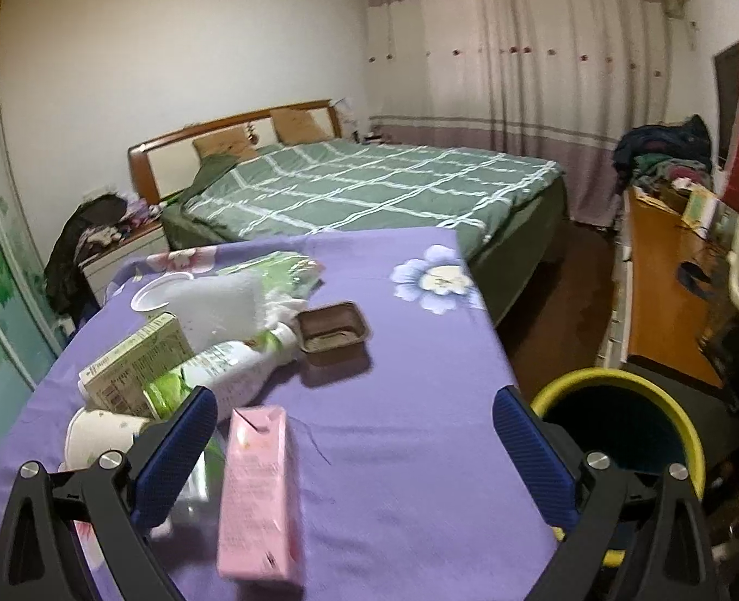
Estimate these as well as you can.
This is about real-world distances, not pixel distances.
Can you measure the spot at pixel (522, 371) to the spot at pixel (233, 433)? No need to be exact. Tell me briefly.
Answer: I get 1.34 m.
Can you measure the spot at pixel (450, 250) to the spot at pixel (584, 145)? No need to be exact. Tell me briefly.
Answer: I get 2.54 m.
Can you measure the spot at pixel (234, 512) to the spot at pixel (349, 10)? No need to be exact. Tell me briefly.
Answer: I get 3.86 m.
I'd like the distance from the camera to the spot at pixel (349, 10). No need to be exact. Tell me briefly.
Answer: Around 2.46 m.
